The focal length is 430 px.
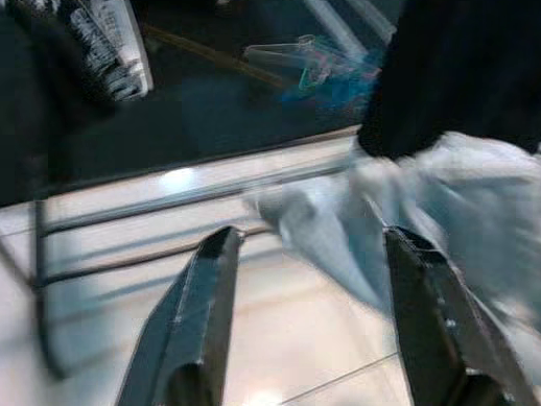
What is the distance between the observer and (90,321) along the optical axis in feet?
2.916

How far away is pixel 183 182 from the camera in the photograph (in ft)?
3.668

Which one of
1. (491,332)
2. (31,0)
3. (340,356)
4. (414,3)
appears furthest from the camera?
(340,356)

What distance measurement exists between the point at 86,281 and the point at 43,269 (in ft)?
0.469

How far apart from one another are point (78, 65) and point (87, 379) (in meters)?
0.680

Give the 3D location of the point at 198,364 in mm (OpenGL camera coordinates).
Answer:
(-11, -25, -68)

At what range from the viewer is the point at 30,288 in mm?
719

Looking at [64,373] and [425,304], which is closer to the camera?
[425,304]

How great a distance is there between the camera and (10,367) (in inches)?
32.95

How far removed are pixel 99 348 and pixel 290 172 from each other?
2.050ft

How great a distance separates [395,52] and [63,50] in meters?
0.645

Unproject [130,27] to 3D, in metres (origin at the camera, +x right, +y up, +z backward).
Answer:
(-0.138, 0.173, -0.416)

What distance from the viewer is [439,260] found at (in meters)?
0.091

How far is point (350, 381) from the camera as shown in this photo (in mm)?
888

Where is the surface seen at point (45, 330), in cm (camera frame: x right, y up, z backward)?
(-38.6, -21.8, -75.5)

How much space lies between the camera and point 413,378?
0.085 metres

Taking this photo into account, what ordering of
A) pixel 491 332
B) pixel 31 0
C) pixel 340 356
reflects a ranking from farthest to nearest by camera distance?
1. pixel 340 356
2. pixel 31 0
3. pixel 491 332

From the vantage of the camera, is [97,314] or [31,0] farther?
[97,314]

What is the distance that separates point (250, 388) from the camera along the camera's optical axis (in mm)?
858

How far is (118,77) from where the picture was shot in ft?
1.263

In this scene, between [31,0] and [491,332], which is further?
[31,0]

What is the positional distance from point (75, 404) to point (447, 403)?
35.65 inches
